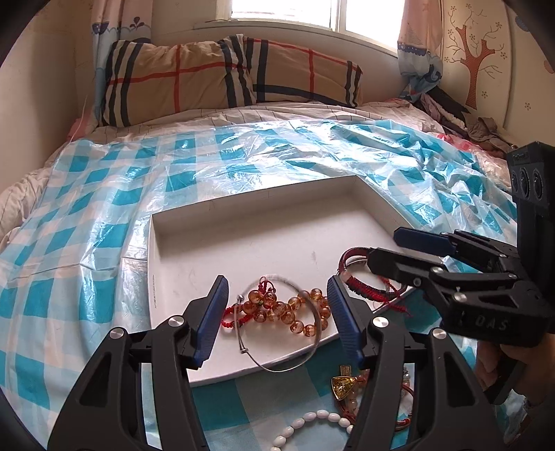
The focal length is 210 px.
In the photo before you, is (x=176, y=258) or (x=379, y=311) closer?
(x=379, y=311)

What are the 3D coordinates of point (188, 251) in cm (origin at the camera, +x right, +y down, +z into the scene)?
(-9.7, 2.8, 22.4)

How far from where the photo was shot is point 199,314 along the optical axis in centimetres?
8.2

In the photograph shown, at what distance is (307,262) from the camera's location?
22.6 centimetres

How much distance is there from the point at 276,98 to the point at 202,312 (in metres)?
0.89

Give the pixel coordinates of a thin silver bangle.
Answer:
(277, 333)

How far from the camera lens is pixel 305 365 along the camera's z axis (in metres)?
0.14

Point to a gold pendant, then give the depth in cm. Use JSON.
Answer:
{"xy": [343, 383], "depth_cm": 12.7}

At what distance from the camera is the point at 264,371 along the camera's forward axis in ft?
0.46

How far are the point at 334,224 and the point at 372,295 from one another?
0.12m

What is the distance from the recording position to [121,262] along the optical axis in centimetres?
19.0

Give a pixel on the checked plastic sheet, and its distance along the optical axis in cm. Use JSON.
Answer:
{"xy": [104, 195], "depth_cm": 29.3}

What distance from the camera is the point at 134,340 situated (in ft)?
0.21

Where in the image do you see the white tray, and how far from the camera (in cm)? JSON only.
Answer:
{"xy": [243, 222], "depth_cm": 26.1}

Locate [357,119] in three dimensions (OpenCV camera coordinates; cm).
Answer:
(29.4, -38.6, 66.8)

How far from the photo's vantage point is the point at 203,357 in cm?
6.9

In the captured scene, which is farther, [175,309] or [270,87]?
[270,87]

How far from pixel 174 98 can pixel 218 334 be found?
0.79 metres

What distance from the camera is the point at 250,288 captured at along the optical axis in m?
0.20

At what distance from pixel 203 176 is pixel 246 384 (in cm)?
32.4

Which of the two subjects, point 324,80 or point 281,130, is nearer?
point 281,130

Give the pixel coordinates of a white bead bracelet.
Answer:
(311,424)
